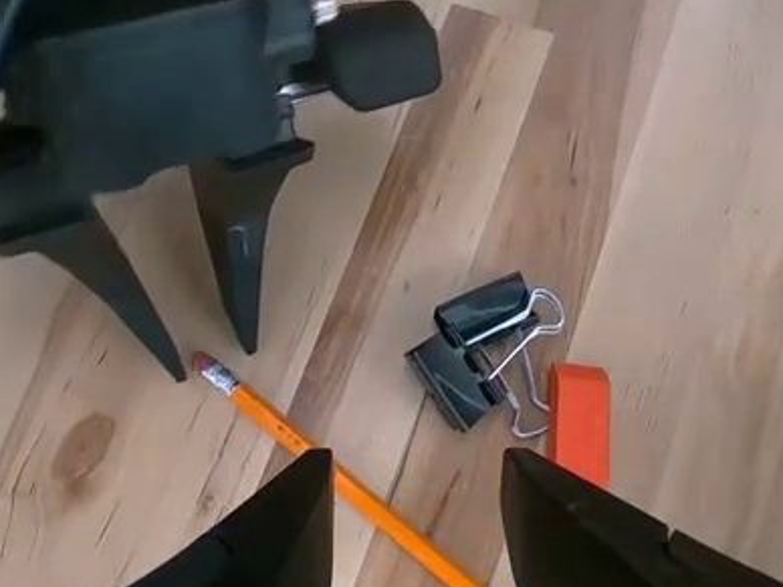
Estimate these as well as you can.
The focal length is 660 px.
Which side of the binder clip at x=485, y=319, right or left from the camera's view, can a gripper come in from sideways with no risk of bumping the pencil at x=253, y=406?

right

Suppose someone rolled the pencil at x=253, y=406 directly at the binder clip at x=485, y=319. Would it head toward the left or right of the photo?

right

